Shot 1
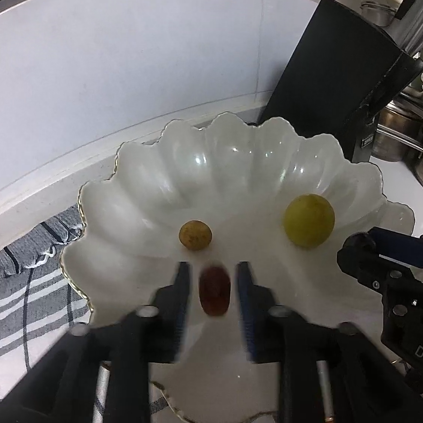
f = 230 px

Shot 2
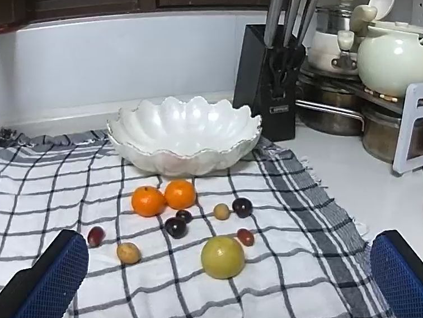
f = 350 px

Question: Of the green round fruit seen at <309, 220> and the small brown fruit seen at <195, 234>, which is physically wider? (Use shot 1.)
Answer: The green round fruit

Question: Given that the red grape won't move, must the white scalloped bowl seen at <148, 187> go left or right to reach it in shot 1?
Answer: Right

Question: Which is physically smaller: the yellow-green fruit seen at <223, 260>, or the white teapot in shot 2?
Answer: The yellow-green fruit

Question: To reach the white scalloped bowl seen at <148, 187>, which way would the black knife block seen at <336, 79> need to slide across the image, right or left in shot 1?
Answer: Left

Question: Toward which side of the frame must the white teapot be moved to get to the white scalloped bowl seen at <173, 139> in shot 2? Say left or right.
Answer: Left

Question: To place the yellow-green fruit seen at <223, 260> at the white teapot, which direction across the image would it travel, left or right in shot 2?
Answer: Right

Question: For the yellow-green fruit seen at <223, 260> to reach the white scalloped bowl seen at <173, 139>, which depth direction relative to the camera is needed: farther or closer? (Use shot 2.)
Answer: Farther

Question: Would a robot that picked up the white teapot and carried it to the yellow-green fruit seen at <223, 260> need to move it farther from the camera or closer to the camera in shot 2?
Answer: Closer

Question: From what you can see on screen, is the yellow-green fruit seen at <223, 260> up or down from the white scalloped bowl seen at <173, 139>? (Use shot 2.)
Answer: Down

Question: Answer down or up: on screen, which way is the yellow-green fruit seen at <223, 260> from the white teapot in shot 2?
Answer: Down

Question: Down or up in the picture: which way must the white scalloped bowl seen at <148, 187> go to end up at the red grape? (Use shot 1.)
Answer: Down

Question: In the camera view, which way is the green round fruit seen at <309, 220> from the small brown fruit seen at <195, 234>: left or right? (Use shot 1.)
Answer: Right

